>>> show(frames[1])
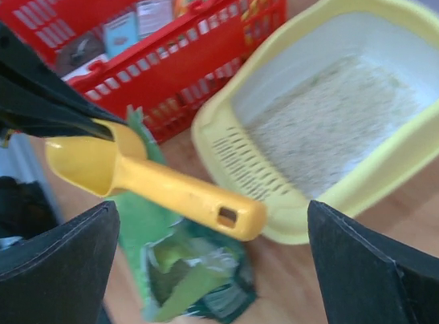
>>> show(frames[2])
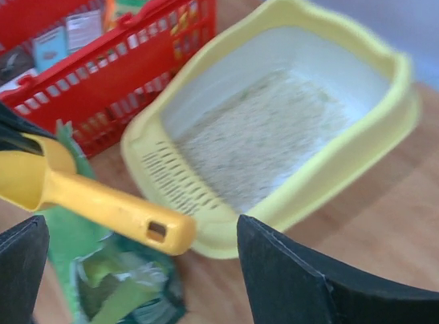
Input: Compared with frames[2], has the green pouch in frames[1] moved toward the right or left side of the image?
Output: right
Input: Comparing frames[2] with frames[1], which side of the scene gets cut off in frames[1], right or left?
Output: right
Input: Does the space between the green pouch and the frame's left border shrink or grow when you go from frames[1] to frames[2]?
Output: shrink
